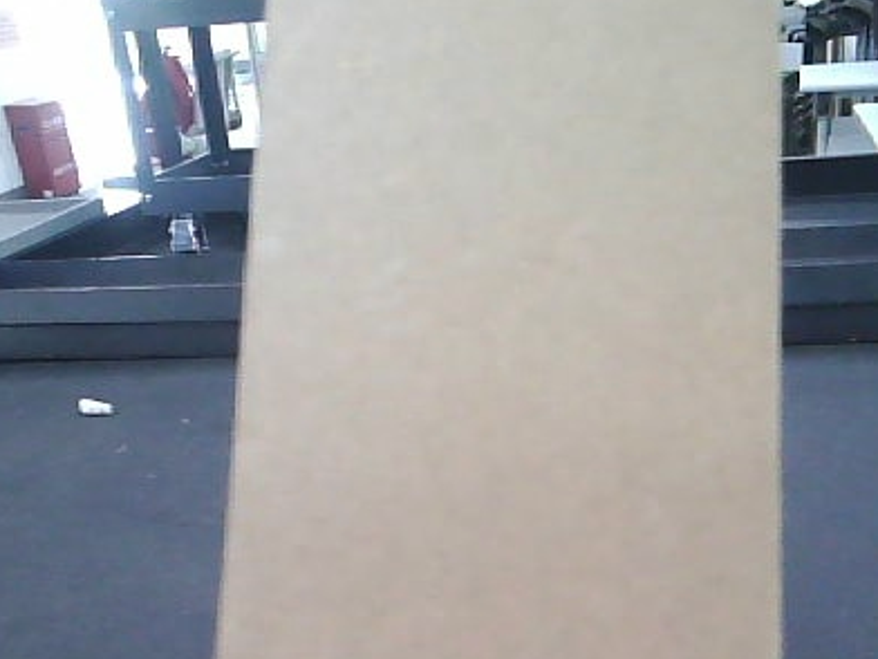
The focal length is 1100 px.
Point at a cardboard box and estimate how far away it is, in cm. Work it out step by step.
Location: (502, 438)
Edge pixels: (227, 526), (780, 526)
Span in the image = 780 - 227 = 553 px
Physical span: about 4.6 cm
Depth = focal length * physical span / span in the image = 1100 * 4.6 / 553 = 9.2 cm
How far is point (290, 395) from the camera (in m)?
0.09
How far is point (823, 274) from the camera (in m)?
1.05
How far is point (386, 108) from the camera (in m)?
0.10
